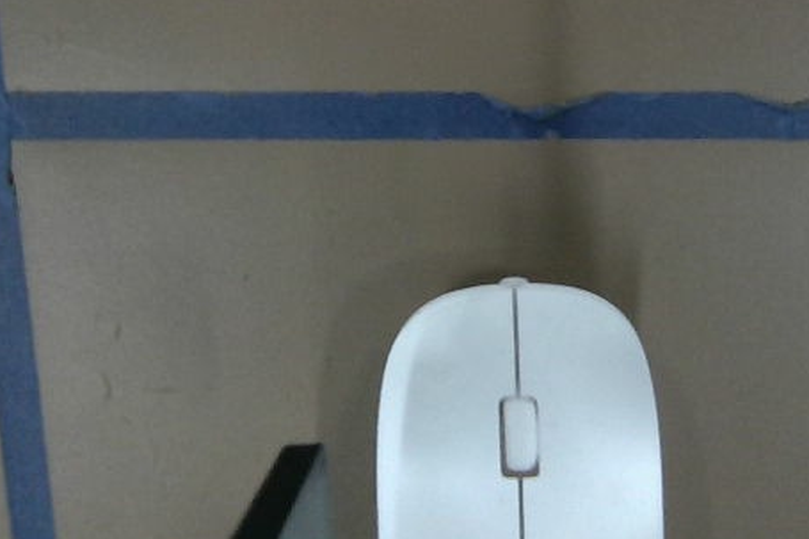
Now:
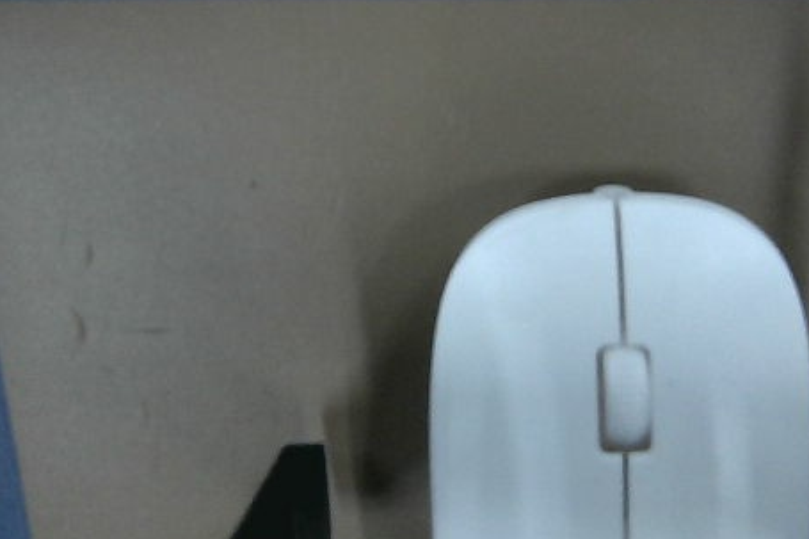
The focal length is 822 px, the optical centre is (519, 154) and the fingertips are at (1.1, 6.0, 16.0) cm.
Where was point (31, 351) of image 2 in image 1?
[68, 407]
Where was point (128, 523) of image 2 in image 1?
out of view
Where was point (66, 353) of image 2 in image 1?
[95, 409]
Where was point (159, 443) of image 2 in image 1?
[165, 481]
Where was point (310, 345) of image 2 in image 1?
[287, 400]
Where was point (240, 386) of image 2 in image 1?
[231, 433]
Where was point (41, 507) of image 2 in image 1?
[68, 535]
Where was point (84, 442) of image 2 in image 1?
[106, 480]
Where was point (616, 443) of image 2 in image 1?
[513, 470]
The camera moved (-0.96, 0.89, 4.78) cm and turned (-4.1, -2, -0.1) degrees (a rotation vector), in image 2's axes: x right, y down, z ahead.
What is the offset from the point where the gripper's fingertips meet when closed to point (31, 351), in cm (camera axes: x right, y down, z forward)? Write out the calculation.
Match in image 1: (68, 407)
Lens distortion: small
Without the rotation = (68, 407) rotated by (4.1, 2, 0.1) degrees = (112, 339)
Shift in x = 112 - 31 = 81 px
Pixels from centre = 112 - 519 = -407 px
Depth = (focal length * move right - pixels from centre * move ahead) / shift = (822 * (-0.96) - (-407) * 4.78) / 81 = (-789.12 - (-1945.46)) / 81 = 1156.34 / 81 = 14.3 cm
Right of the camera = (x - centre x) * depth / focal length = (31 - 519) * 14.3 / 822 = -8.5 cm
Down from the camera = (y - centre y) * depth / focal length = (351 - 154) * 14.3 / 822 = 3.4 cm
Offset = (right, down, depth) - fingertips = (-8.5, 3.4, 14.3) - (1.1, 6.0, 16.0) = (-9.6, -2.6, -1.7) cm
Is that point where the fingertips would close? no
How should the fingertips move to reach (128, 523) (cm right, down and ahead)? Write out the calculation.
Match in image 1: out of view, so can't triangulate
Depth ~ 15.1 cm
Right of the camera = (x - centre x) * depth / focal length = (128 - 519) * 15.1 / 822 = -7.2 cm
Down from the camera = (y - centre y) * depth / focal length = (523 - 154) * 15.1 / 822 = 6.8 cm
Offset = (right, down, depth) - fingertips = (-7.2, 6.8, 15.1) - (1.1, 6.0, 16.0) = (-8.3, 0.8, -0.9) cm
Is that point where the fingertips would close? no
